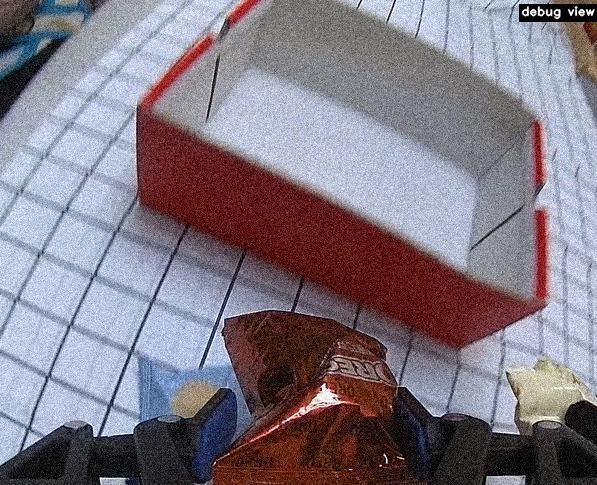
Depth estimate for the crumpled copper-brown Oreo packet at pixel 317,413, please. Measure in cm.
11.6
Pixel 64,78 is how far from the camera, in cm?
35.6
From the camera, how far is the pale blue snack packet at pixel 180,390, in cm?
24.6
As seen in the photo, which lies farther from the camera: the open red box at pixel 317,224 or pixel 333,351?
open red box at pixel 317,224
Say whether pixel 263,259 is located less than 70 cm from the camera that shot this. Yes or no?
yes
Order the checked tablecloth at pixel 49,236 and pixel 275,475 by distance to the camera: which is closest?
pixel 275,475
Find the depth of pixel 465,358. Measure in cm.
33.1
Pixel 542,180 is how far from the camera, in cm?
30.6
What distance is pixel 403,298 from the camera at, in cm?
29.1
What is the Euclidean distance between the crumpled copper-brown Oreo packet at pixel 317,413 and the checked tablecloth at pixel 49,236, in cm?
26.1
